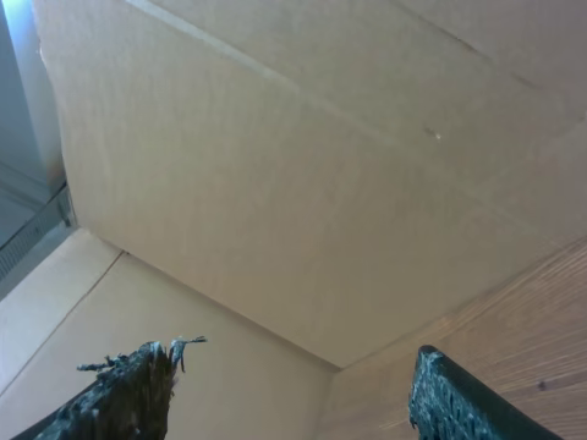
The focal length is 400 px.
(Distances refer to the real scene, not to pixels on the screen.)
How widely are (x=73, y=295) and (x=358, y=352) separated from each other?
0.733m

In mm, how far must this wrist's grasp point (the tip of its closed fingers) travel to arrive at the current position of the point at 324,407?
1037

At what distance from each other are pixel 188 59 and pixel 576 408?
571 millimetres

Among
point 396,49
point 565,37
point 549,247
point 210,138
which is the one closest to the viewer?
point 565,37

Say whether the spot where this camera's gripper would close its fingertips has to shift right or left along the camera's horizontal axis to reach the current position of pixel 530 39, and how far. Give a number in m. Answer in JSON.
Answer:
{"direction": "right", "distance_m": 0.210}

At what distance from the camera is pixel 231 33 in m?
0.449

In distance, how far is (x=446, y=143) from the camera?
1.471 ft

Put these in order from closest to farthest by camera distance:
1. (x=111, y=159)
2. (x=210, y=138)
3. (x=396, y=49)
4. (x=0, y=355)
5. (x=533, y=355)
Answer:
1. (x=396, y=49)
2. (x=533, y=355)
3. (x=210, y=138)
4. (x=111, y=159)
5. (x=0, y=355)

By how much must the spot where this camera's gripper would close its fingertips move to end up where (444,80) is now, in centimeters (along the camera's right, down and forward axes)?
(15.3, -17.7, 30.4)

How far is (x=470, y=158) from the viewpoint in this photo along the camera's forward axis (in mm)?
450

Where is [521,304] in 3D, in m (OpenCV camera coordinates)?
(0.300, 0.112, 0.515)

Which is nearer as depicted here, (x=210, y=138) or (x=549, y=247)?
(x=549, y=247)

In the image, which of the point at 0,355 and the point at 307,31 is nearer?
the point at 307,31

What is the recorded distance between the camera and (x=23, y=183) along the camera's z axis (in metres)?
3.595

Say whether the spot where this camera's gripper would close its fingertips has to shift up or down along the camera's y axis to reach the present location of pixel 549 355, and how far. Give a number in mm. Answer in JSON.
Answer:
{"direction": "down", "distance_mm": 116}

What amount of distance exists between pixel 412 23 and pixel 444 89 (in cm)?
7.5

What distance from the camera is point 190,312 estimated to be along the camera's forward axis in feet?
3.525

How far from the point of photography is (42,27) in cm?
55.3

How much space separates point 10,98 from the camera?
2929 mm

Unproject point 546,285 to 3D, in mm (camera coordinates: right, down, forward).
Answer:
(317, 82, 491)

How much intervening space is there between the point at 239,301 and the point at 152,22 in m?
0.660

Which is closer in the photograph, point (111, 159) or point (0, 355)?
point (111, 159)

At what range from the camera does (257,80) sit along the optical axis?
0.481 m

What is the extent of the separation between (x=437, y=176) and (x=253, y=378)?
0.762 m

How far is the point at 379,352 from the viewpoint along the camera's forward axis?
2.833ft

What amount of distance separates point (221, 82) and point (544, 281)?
481 mm

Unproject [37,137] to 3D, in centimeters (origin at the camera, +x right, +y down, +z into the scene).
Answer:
(-198.0, -63.9, 305.6)
